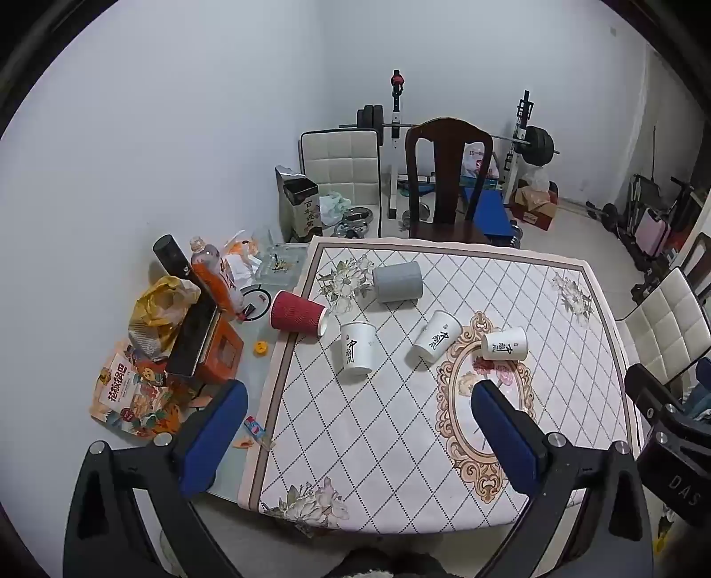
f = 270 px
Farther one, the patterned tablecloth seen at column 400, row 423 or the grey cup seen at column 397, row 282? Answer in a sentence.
In this photo, of the patterned tablecloth seen at column 400, row 423 and the grey cup seen at column 397, row 282, the more distant one is the grey cup.
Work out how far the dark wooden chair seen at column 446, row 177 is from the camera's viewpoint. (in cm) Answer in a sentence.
The range from the camera to the dark wooden chair seen at column 446, row 177 is 116.4 cm.
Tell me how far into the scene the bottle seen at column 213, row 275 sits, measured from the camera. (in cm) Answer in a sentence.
In this image, the depth of the bottle seen at column 213, row 275 is roughly 53.2 cm.
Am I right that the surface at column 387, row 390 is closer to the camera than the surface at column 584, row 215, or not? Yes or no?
Yes
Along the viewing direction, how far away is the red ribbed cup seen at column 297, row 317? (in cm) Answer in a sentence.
The depth at the red ribbed cup seen at column 297, row 317 is 55.1 cm.
